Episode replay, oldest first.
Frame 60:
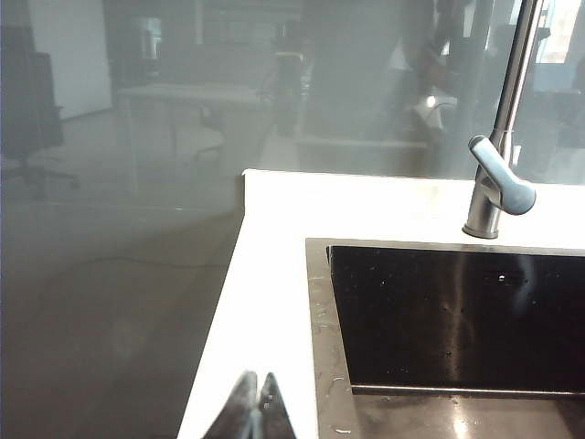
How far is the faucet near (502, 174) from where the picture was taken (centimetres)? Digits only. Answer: 48
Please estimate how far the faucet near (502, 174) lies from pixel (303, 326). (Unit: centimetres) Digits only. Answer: 30
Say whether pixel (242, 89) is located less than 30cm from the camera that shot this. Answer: No
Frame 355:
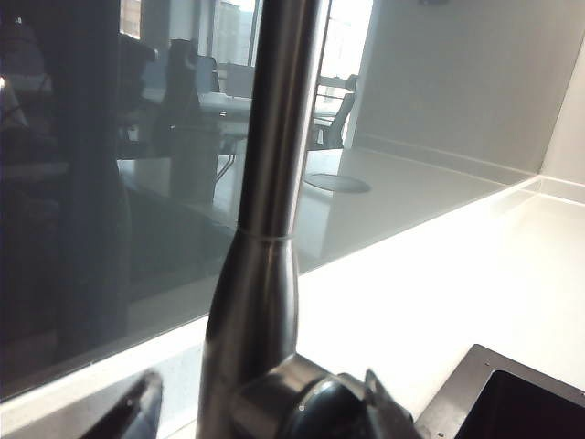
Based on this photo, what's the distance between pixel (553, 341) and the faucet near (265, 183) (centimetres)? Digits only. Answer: 39
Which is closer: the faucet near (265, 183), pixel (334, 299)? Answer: faucet near (265, 183)
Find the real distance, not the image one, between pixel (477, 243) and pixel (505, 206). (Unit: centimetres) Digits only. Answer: 18
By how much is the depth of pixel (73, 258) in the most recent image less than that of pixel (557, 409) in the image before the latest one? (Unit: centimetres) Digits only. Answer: 34
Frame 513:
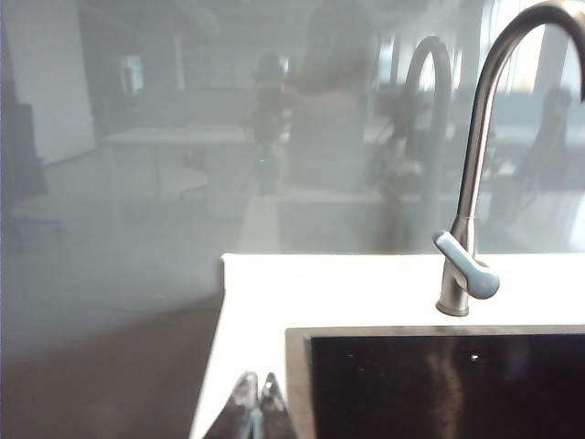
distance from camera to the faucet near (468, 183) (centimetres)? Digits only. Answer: 56
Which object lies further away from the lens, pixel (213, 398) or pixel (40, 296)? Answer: pixel (40, 296)
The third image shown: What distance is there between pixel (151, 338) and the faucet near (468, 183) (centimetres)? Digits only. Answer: 54
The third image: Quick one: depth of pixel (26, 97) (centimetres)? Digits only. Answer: 56
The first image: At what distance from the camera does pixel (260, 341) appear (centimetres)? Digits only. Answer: 33
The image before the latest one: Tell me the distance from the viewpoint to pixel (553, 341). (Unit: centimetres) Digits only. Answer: 38
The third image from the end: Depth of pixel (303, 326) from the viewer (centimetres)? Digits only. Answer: 36
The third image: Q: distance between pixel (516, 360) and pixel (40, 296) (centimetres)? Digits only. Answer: 69
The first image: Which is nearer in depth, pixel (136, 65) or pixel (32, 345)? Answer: pixel (136, 65)
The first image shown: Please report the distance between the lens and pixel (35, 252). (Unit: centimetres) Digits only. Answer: 66
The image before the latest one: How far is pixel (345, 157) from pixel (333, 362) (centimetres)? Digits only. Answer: 16
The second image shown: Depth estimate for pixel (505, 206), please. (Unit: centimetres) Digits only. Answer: 77
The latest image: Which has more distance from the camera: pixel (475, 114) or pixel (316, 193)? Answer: pixel (316, 193)
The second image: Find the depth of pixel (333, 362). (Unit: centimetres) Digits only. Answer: 31
